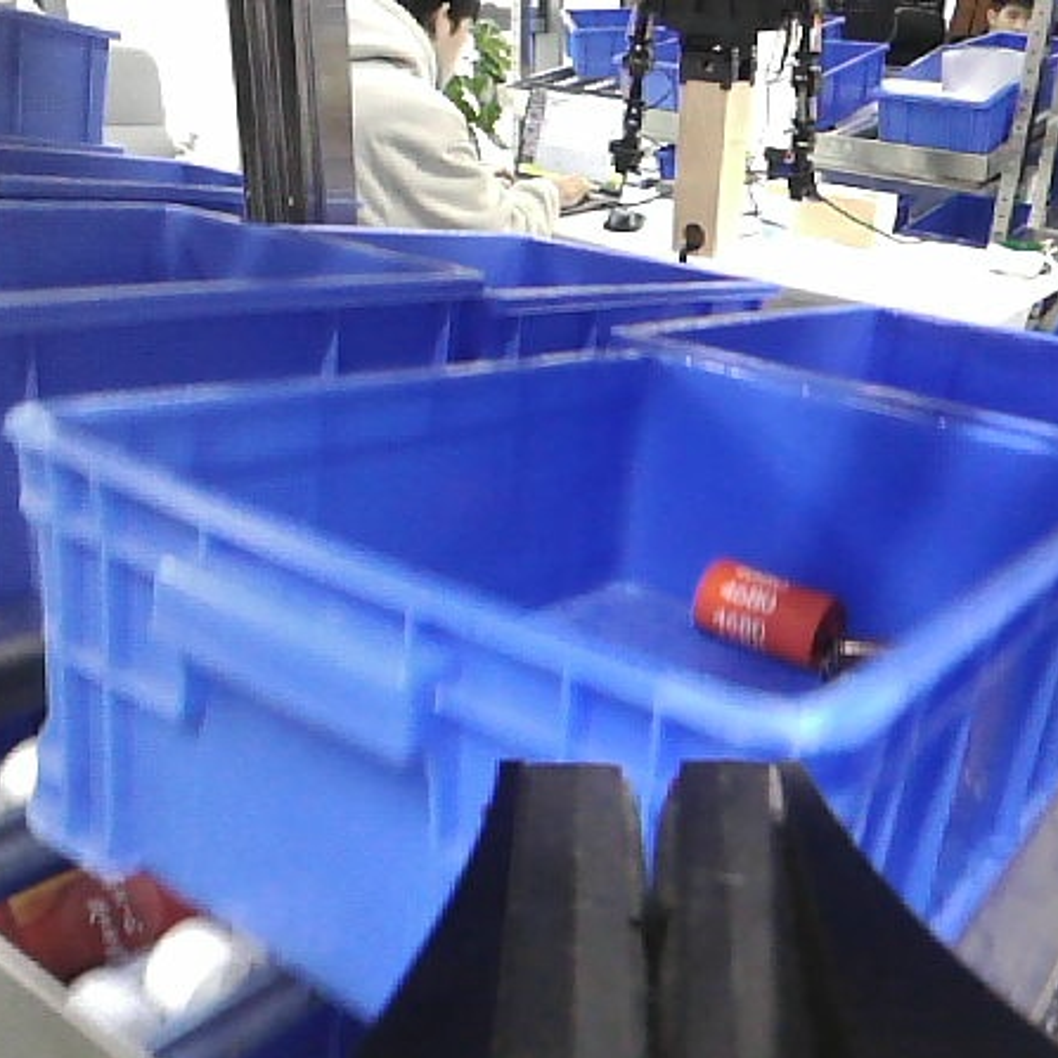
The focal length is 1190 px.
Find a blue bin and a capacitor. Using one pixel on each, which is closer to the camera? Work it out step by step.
Blue bin: pixel (292, 829), depth ≈ 36.2 cm
Capacitor: pixel (763, 611), depth ≈ 66.3 cm
Compare the depths: 36.2 < 66.3
Closer: blue bin
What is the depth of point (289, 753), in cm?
35.4
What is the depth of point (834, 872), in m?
0.099
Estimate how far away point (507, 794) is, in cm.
11.2
